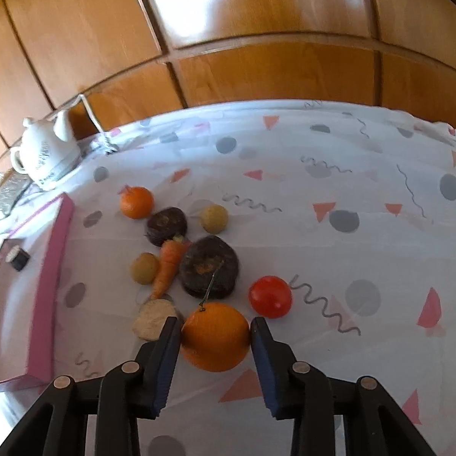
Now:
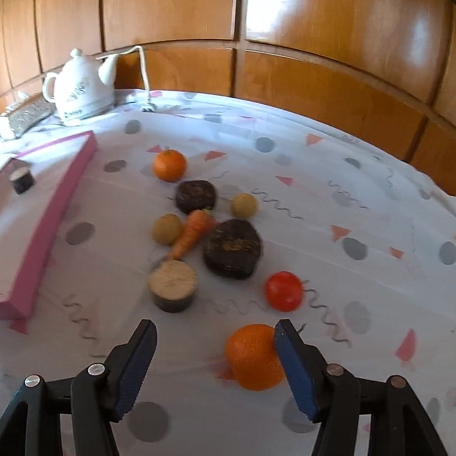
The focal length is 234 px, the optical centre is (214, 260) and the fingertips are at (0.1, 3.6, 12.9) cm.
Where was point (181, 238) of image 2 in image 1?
[159, 274]
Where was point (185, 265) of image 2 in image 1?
[163, 302]
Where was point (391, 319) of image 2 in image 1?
[404, 285]
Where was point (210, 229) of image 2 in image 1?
[184, 255]
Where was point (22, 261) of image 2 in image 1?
[31, 336]
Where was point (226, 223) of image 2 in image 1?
[193, 246]
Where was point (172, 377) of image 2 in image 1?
[179, 408]
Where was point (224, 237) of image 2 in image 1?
[194, 262]
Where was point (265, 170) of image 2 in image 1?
[231, 172]
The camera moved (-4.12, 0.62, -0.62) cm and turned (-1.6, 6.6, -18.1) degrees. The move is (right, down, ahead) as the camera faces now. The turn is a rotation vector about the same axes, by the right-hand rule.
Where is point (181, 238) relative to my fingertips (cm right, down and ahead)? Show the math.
Same point in image 1: (159, 274)
Lens distortion: small
With the camera's turn undone = (159, 274) rotated by (1.6, -6.6, 18.1) degrees = (129, 245)
Shift in x = 129 - 181 = -52 px
Pixels from centre = 129 - 214 = -85 px
Depth = (focal length · move right - pixels from centre · move ahead) / shift = (234 · (-4.12) - (-85) · (-0.62)) / (-52) = (-964.08 - 52.7) / (-52) = -1016.78 / (-52) = 19.6 cm
Right of the camera = (x - centre x) · depth / focal length = (181 - 214) · 19.6 / 234 = -2.8 cm
Down from the camera = (y - centre y) · depth / focal length = (238 - 260) · 19.6 / 234 = -1.8 cm
Offset = (right, down, depth) - fingertips = (-2.8, -1.8, 19.6) - (0.1, 3.6, 12.9) = (-2.9, -5.4, 6.7) cm
Would closing now pinch that exact spot? no
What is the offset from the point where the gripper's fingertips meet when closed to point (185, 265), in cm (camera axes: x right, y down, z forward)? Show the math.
Same point in image 1: (163, 302)
Lens distortion: small
With the camera's turn undone = (163, 302) rotated by (1.6, -6.6, 18.1) degrees = (125, 274)
Shift in x = 125 - 185 = -60 px
Pixels from centre = 125 - 214 = -89 px
Depth = (focal length · move right - pixels from centre · move ahead) / shift = (234 · (-4.12) - (-89) · (-0.62)) / (-60) = (-964.08 - 55.18) / (-60) = -1019.26 / (-60) = 17.0 cm
Right of the camera = (x - centre x) · depth / focal length = (185 - 214) · 17.0 / 234 = -2.1 cm
Down from the camera = (y - centre y) · depth / focal length = (265 - 260) · 17.0 / 234 = 0.4 cm
Offset = (right, down, depth) - fingertips = (-2.1, 0.4, 17.0) - (0.1, 3.6, 12.9) = (-2.2, -3.2, 4.1) cm
Would closing now pinch that exact spot? no
